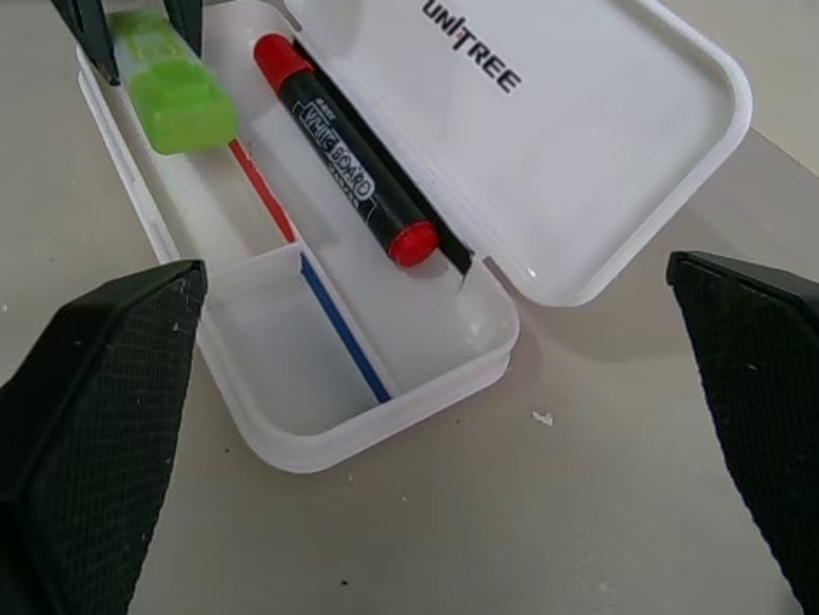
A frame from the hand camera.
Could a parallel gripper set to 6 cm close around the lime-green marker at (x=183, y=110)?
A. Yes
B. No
A
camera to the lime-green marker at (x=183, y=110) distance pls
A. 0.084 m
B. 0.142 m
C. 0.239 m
C
